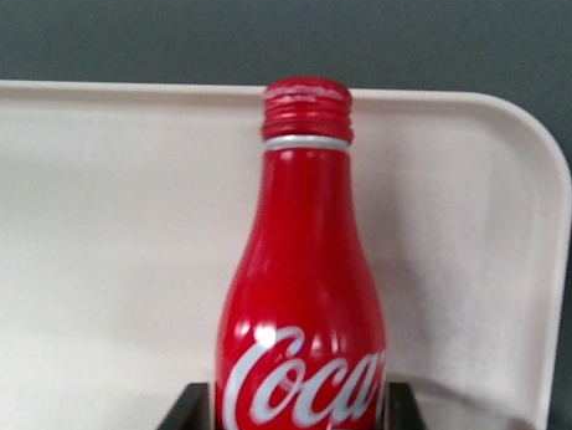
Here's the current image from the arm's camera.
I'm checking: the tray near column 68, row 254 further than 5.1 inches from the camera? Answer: Yep
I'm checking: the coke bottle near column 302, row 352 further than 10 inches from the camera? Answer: Nope
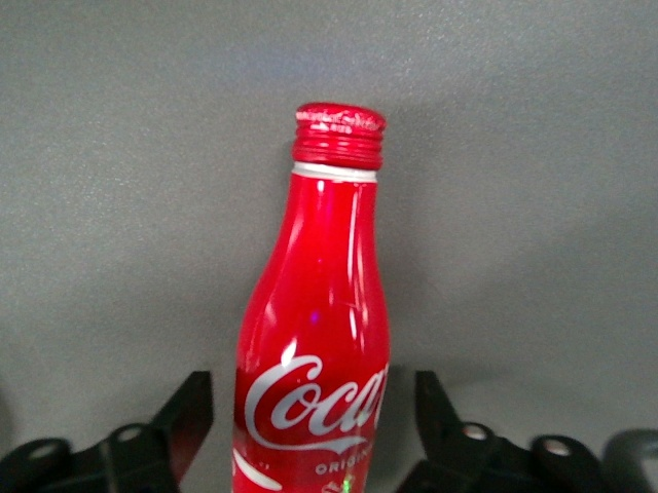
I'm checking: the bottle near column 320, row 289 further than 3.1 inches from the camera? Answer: Yep
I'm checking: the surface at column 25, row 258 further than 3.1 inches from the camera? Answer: Yep
